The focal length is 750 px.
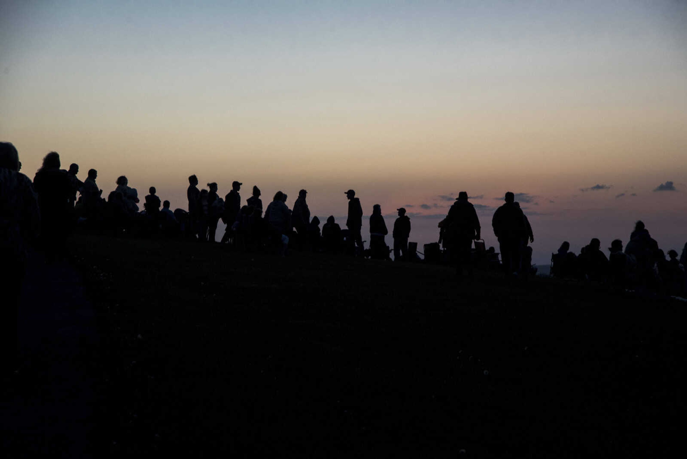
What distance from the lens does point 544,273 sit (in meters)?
33.0

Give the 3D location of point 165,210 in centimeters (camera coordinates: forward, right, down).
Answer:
(2719, -644, -67)

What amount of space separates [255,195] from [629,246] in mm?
11580

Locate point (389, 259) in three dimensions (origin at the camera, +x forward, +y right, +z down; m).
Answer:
(27.98, 1.71, 1.12)

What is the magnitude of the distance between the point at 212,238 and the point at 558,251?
14.8m

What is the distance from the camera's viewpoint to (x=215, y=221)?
2697cm

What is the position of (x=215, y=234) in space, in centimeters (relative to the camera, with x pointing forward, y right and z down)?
(2742, -468, 18)

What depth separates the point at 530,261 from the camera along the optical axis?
3100 centimetres

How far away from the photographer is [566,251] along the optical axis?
3161cm

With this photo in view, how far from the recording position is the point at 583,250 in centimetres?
2945

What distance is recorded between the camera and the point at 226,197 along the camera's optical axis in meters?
26.6

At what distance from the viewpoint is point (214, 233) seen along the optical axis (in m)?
27.4

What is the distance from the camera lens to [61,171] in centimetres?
1323

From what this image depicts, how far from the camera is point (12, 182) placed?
6574 millimetres
